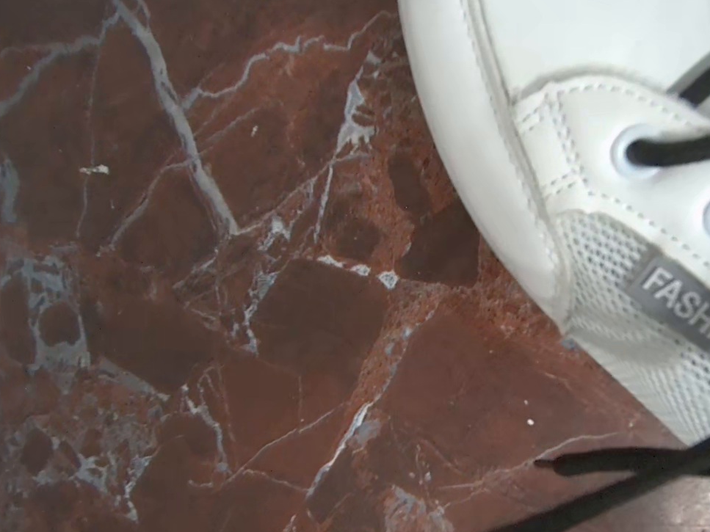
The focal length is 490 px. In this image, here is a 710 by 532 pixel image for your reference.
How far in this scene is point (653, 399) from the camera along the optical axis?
97 millimetres

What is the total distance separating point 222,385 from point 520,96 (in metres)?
0.140

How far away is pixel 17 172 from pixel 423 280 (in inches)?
6.18

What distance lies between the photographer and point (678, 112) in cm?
8.3

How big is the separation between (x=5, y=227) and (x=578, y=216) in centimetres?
21.1

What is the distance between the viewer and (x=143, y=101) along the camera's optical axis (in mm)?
182

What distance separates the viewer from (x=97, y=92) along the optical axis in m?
0.188

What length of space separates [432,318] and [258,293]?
6.1cm

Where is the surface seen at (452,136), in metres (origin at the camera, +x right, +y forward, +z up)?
(0.022, 0.107, 0.026)

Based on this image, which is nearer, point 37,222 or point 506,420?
point 506,420

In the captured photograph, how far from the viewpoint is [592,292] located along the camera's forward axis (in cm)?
9.7

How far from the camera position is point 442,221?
5.97 inches

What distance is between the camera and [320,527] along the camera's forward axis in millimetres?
179

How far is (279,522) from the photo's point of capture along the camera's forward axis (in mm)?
185

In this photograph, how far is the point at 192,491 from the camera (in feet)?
0.645

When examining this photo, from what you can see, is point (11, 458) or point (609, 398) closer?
point (609, 398)

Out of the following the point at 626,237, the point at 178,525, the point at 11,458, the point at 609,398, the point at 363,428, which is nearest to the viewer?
the point at 626,237

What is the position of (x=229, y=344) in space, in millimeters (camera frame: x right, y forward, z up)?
(-43, 183, -27)

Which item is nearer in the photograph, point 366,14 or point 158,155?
point 366,14

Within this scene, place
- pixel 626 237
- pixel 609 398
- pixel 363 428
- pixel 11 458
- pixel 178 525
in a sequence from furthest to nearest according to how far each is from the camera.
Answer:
1. pixel 11 458
2. pixel 178 525
3. pixel 363 428
4. pixel 609 398
5. pixel 626 237

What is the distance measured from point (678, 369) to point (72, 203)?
201 millimetres

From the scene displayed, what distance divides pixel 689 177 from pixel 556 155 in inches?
0.93

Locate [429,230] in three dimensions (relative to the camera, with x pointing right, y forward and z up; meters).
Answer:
(0.024, 0.154, 0.010)
